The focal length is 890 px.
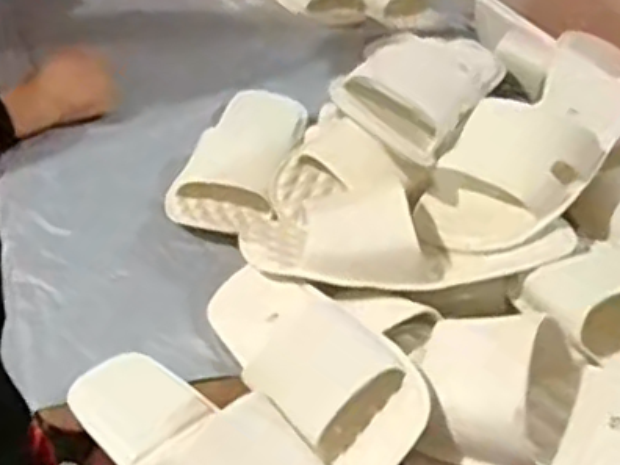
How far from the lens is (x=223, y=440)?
0.598 meters

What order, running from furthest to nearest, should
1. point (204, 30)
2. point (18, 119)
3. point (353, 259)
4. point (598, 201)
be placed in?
point (204, 30) > point (18, 119) > point (598, 201) > point (353, 259)

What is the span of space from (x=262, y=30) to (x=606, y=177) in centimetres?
57.8

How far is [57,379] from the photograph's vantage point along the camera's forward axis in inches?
27.30

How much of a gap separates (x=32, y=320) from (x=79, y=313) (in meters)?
0.040

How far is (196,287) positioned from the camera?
79.3cm

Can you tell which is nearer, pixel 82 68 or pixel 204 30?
pixel 82 68

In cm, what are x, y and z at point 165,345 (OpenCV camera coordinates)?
(-12.2, 9.5, 73.7)

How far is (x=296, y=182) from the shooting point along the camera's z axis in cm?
87.2

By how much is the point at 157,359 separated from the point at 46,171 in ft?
0.990

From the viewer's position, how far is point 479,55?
106.2 cm

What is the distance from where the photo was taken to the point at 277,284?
75.3 centimetres

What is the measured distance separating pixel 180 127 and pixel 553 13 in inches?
20.01

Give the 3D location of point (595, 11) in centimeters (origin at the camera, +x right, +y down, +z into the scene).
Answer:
(34.0, -26.5, 109.4)

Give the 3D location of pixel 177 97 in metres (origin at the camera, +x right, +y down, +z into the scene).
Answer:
(-0.159, -0.161, 1.053)

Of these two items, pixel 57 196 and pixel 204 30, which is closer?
pixel 57 196

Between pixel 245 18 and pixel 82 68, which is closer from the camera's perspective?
pixel 82 68

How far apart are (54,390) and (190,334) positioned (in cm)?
12.3

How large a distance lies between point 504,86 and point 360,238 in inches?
16.33

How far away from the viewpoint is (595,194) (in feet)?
2.751

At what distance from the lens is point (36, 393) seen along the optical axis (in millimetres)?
682

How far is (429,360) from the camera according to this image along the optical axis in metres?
0.688

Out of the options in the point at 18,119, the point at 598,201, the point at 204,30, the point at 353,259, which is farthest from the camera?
the point at 204,30
